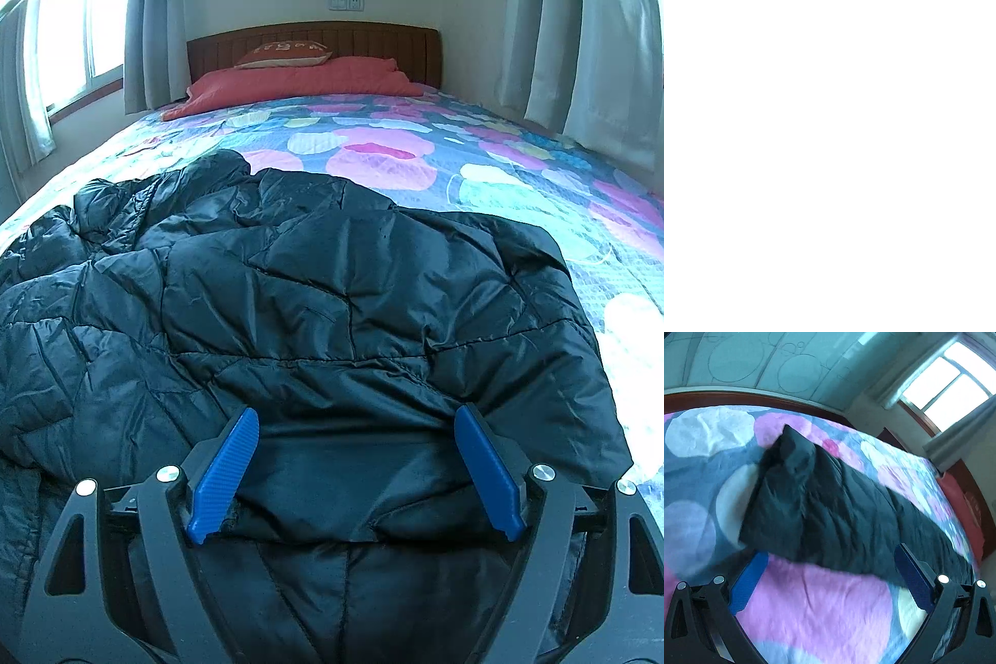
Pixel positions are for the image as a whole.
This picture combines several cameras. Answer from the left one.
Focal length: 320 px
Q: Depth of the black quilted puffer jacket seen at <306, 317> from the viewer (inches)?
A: 5.2 inches.
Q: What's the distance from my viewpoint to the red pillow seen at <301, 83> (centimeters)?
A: 84.1 centimeters.
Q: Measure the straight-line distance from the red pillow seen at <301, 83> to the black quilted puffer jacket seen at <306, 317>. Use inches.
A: 44.2 inches.
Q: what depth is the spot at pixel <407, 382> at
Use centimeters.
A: 11.2 centimeters.
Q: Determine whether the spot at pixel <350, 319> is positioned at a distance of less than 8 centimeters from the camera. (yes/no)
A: No.
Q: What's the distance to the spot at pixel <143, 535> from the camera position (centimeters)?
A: 4.7 centimeters.
